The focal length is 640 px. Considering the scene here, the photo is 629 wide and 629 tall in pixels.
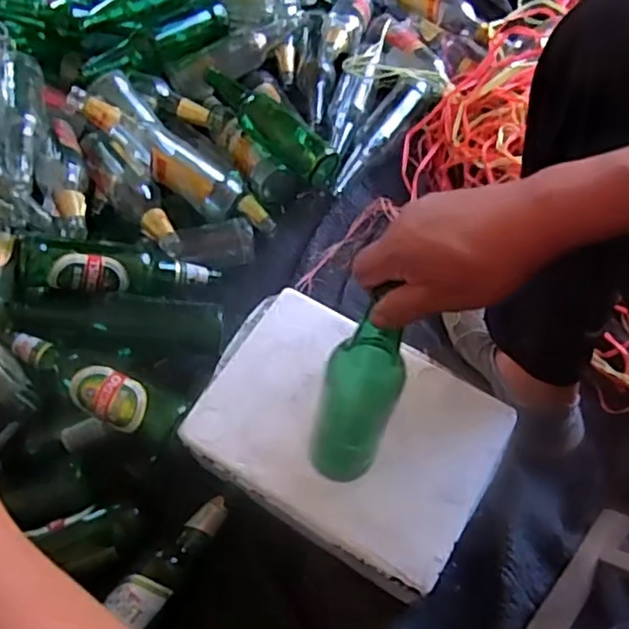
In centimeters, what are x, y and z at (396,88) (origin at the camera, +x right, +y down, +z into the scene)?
(13.2, -36.5, 102.7)

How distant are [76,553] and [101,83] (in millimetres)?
642

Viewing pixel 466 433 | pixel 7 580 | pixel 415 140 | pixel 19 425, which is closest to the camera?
pixel 7 580

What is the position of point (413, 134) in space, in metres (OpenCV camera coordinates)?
(0.159, -0.289, 1.021)

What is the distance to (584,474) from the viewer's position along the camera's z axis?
75.7 centimetres

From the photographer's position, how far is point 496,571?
712 mm

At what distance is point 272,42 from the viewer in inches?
42.25

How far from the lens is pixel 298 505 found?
0.65m

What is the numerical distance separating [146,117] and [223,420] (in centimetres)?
48.7

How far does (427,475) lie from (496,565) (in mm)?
145

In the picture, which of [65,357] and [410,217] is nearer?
[410,217]

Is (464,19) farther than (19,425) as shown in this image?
Yes

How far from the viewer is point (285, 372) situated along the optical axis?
2.408 ft

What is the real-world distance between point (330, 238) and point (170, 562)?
1.662 ft

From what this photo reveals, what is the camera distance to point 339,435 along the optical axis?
55.0cm

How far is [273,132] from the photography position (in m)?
1.00

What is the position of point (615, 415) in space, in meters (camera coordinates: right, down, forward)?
(0.357, 0.120, 0.752)

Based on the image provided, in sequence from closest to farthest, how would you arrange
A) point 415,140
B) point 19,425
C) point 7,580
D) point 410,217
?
1. point 7,580
2. point 410,217
3. point 19,425
4. point 415,140

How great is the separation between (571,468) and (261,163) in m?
0.61

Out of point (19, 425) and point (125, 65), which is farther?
point (125, 65)

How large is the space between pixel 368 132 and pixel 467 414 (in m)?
0.50

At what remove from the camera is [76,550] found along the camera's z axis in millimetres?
708

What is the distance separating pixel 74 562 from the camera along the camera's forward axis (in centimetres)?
70.4
